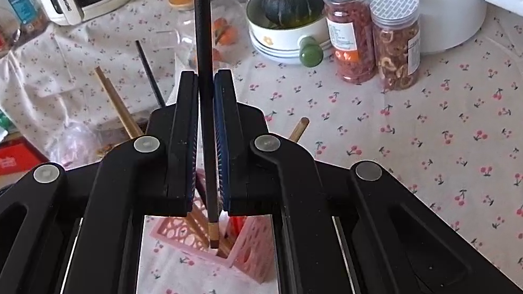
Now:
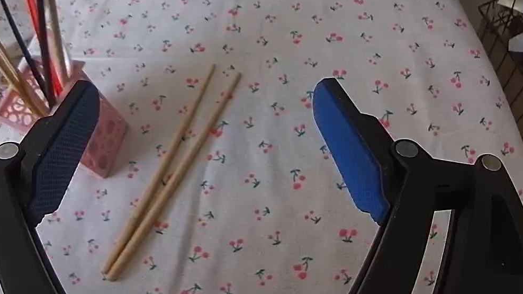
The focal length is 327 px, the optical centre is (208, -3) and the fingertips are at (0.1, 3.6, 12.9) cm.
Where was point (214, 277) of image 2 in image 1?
out of view
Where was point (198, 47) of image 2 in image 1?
[355, 150]
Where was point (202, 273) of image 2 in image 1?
out of view
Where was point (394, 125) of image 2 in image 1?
out of view
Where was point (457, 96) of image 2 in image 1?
out of view
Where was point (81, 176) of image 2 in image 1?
[233, 281]
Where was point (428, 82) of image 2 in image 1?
out of view
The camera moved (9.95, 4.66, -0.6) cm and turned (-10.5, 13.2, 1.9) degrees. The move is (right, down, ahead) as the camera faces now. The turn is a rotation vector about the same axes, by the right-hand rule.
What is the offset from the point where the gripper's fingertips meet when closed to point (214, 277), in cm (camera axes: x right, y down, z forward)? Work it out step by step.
Match in image 1: out of view, so can't triangulate
Estimated depth ≈ 17.8 cm
Right of the camera ≈ 0.5 cm
Down from the camera ≈ 21.1 cm
Offset = (right, down, depth) - fingertips = (0.5, 21.1, 17.8) - (0.1, 3.6, 12.9) = (0.4, 17.5, 4.9) cm
Would the fingertips close on that exact spot? no
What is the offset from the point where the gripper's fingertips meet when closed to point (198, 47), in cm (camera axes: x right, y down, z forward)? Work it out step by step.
Match in image 1: (355, 150)
Lens distortion: too large to triangulate
Estimated depth ≈ 36.5 cm
Right of the camera = (x - centre x) * depth / focal length = (198 - 208) * 36.5 / 327 = -1.1 cm
Down from the camera = (y - centre y) * depth / focal length = (47 - (-3)) * 36.5 / 327 = 5.6 cm
Offset = (right, down, depth) - fingertips = (-1.1, 5.6, 36.5) - (0.1, 3.6, 12.9) = (-1.2, 2.0, 23.6) cm
Would the fingertips close on that exact spot? no
